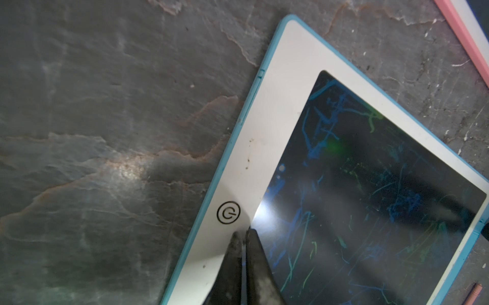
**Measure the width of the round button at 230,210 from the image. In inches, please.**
0.5 inches

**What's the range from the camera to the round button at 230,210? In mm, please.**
91 millimetres

